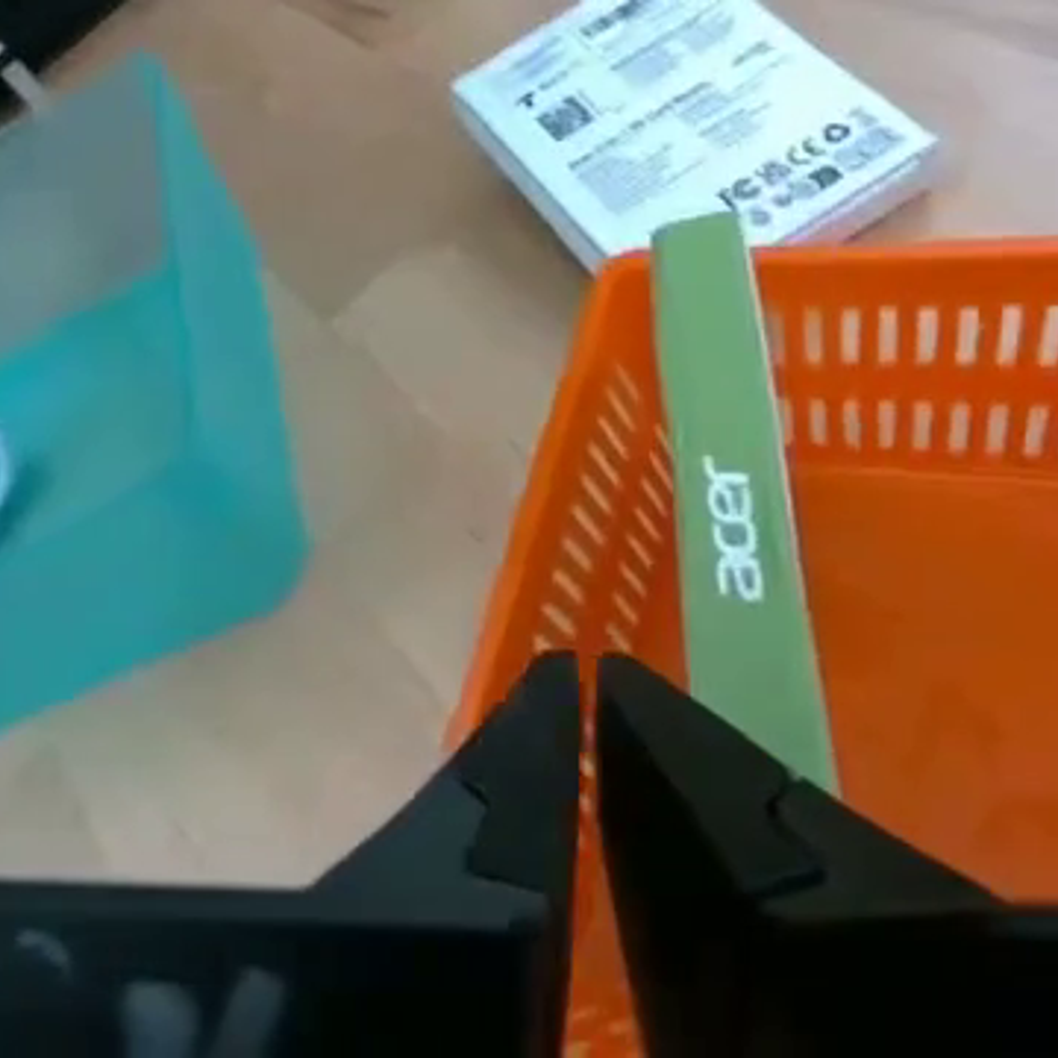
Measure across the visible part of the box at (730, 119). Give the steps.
Actual size: about 11.0 cm
Edge pixels: (486, 147), (889, 101)
Size in the image = sqrt((889 - 486)^2 + (147 - 101)^2) = 406 px
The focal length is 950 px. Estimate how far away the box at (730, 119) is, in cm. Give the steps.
Depth = focal length * actual size / size in the image = 950 * 11.0 / 406 = 25.7 cm
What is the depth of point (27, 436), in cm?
33.7
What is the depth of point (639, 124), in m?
0.266
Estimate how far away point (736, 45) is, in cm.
26.8
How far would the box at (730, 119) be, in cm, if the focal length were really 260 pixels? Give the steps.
Depth = focal length * actual size / size in the image = 260 * 11.0 / 406 = 7.0 cm
